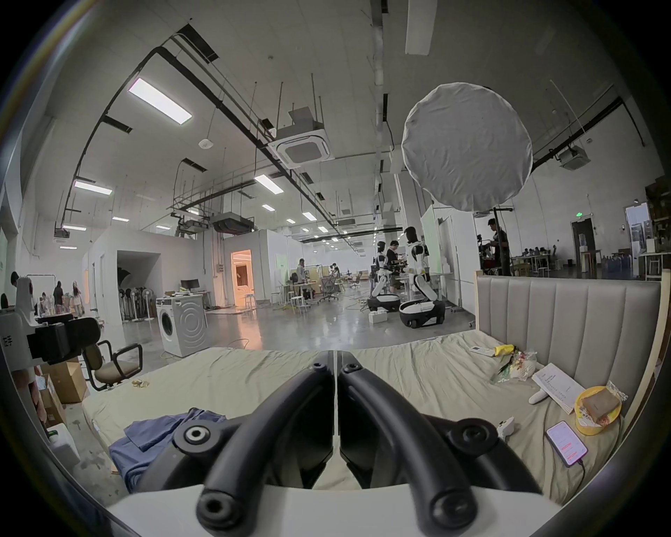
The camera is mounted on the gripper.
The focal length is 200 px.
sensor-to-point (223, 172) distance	5.93m
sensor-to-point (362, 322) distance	3.65m
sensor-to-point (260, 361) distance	1.04m
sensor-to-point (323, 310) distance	5.30m
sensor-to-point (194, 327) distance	2.29m
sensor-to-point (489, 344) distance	0.78m
